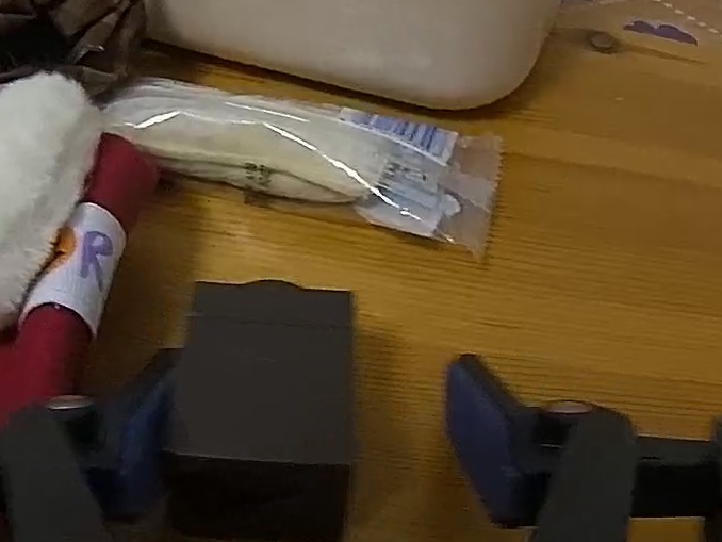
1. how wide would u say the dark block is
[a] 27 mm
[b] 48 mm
[a] 27 mm
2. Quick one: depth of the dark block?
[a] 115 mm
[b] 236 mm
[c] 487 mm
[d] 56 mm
[a] 115 mm
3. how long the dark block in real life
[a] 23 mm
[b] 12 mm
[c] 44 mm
[c] 44 mm
